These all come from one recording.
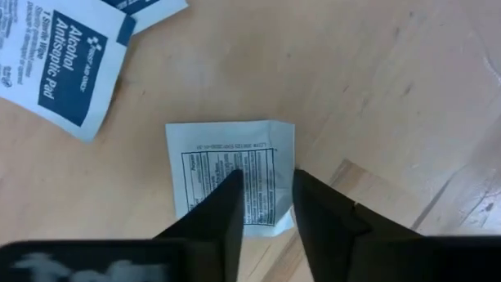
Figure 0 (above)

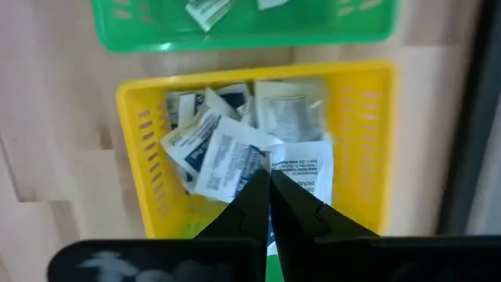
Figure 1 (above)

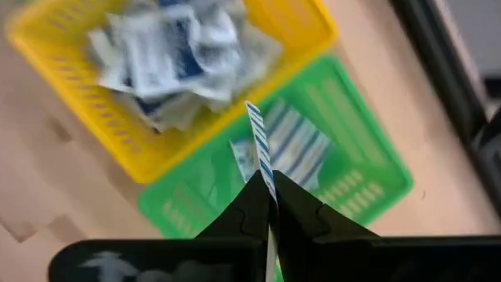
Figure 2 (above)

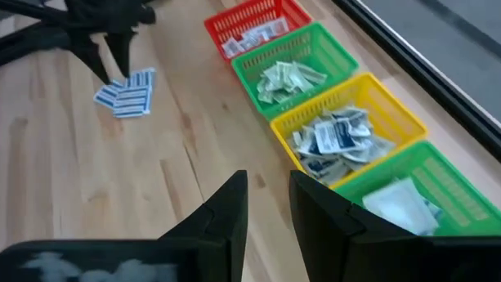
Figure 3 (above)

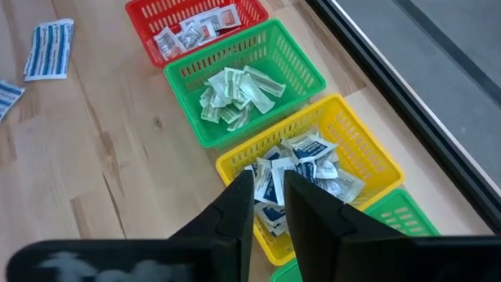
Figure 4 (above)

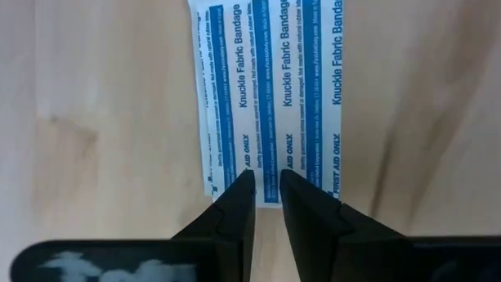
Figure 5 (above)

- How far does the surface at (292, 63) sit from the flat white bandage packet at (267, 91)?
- around 14 millimetres
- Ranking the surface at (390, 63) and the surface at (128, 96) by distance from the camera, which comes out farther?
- the surface at (128, 96)
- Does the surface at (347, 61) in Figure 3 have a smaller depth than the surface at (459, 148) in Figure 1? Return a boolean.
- false
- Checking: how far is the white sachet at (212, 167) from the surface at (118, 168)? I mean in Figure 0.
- around 42 millimetres
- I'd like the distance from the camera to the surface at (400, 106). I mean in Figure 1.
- around 205 millimetres
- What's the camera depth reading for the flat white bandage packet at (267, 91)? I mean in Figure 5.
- around 101 millimetres
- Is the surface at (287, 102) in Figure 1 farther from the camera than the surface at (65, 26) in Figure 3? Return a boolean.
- false
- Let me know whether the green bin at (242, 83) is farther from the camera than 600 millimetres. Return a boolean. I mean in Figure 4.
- false
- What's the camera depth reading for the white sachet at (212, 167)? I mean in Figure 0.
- around 113 millimetres
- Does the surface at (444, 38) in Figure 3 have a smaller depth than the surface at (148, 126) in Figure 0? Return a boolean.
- false
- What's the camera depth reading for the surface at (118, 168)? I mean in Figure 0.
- around 115 millimetres
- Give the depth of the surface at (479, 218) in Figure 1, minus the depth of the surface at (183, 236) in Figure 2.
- 48 millimetres
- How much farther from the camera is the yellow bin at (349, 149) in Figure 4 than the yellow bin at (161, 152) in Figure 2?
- 121 millimetres
